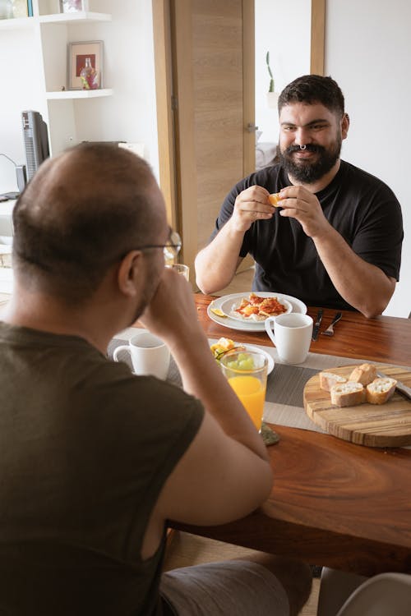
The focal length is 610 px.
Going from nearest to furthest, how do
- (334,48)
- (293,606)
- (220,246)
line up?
(293,606), (220,246), (334,48)

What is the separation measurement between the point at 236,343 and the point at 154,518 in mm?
794

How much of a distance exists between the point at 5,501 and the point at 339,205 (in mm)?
1672

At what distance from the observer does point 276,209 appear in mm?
2221

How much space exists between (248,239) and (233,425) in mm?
1334

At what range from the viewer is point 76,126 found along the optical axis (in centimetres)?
422

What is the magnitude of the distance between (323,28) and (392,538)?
3.10 m

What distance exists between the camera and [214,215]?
468 cm

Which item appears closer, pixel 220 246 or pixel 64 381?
pixel 64 381

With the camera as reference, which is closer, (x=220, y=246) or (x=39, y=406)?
(x=39, y=406)

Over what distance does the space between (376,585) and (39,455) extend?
20.2 inches

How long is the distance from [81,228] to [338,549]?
0.60m

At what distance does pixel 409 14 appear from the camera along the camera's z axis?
3156 millimetres

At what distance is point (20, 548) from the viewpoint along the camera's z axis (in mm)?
737

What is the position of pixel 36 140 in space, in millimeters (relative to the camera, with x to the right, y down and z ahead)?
(-1082, -1072, 3887)

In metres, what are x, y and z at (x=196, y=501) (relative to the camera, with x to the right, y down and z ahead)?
(-0.01, 0.25, 0.79)

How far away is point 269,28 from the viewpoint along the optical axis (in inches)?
296

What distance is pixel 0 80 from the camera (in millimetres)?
4184

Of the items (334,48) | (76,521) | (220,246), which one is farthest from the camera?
(334,48)

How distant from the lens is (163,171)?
13.4 ft

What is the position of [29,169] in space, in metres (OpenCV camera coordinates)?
(-1.17, -0.92, 4.03)

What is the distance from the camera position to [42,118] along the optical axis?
3.94 m
